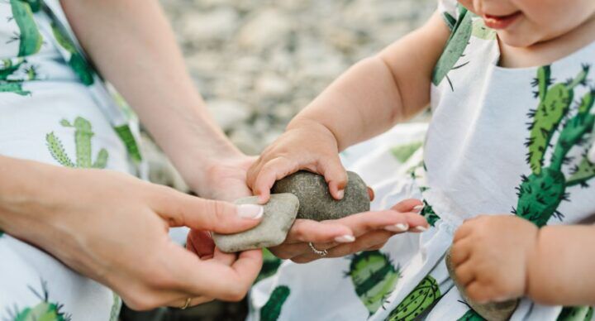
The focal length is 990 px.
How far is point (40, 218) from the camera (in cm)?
56.8
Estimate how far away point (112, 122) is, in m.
0.734
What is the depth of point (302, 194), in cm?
63.2
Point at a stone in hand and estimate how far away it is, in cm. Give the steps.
Location: (322, 196)
Edge pixels: (272, 189), (369, 203)
Span in the image = √((369 - 272)² + (203 - 189)²) = 98 px
True span ≈ 6.3 cm
Distance = focal length · true span / span in the image = 990 · 6.3 / 98 = 63.6 cm
